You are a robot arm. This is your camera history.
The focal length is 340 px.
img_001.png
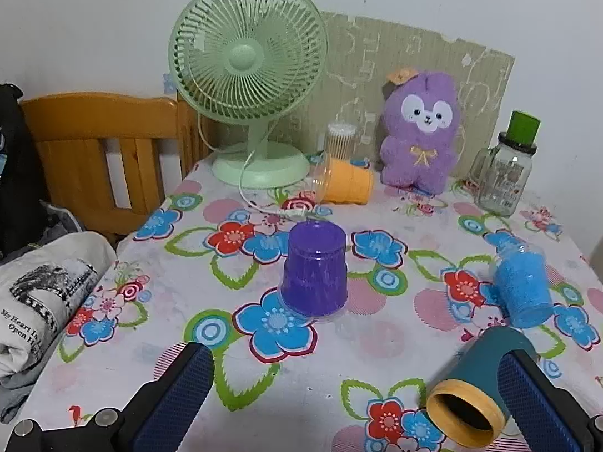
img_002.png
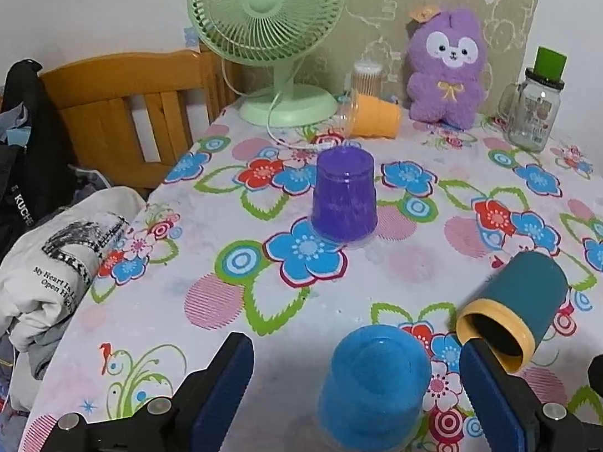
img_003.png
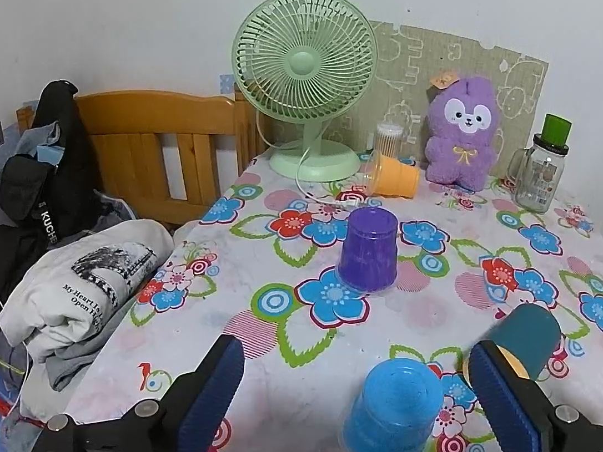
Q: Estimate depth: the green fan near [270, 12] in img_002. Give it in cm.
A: 35.3
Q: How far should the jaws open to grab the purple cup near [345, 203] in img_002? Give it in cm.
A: 5.9
